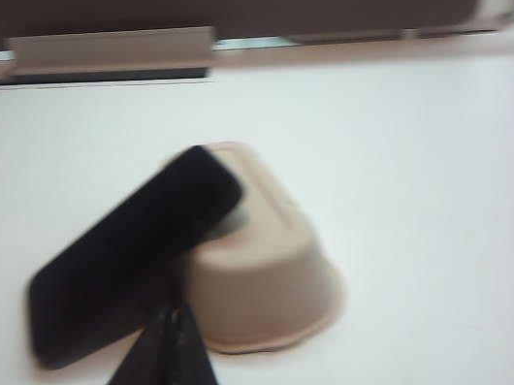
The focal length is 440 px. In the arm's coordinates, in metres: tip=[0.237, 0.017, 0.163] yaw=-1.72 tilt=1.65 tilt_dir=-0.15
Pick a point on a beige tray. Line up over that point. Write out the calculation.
Beige tray: pixel (265, 270)
Where the gripper would land: below the picture
Error right in the picture ≈ 0.026 m
Error up in the picture ≈ 0.135 m
Picture right, in the arm's axes = (cos(yaw), sin(yaw)) = (cos(-1.72), sin(-1.72)) = (-0.149, -0.989)
Picture up, in the arm's axes = (-sin(yaw), cos(yaw)) = (0.989, -0.149)
Move = error right * picture right + error up * picture up = 0.026 * (-0.149, -0.989) + 0.135 * (0.989, -0.149) = (0.130, -0.046) m
New position = tip + move = (0.237, 0.017) + (0.130, -0.046) = (0.367, -0.029) m
Distance to move = sqrt(0.130^2 + (-0.046)^2) = 0.138 m
Lined up already (within 0.02 m)? 0.138 >= 0.02, so no
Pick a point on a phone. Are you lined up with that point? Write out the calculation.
Phone: pixel (129, 254)
Where the gripper would land: below the picture
Error right in the picture ≈ -0.058 m
Error up in the picture ≈ 0.148 m
Picture right, in the arm's axes = (cos(yaw), sin(yaw)) = (cos(-1.72), sin(-1.72)) = (-0.149, -0.989)
Picture up, in the arm's axes = (-sin(yaw), cos(yaw)) = (0.989, -0.149)
Move = error right * picture right + error up * picture up = -0.058 * (-0.149, -0.989) + 0.148 * (0.989, -0.149) = (0.155, 0.035) m
New position = tip + move = (0.237, 0.017) + (0.155, 0.035) = (0.392, 0.052) m
Distance to move = sqrt(0.155^2 + 0.035^2) = 0.159 m
Lined up (within 0.02 m)? 0.159 >= 0.02, so no
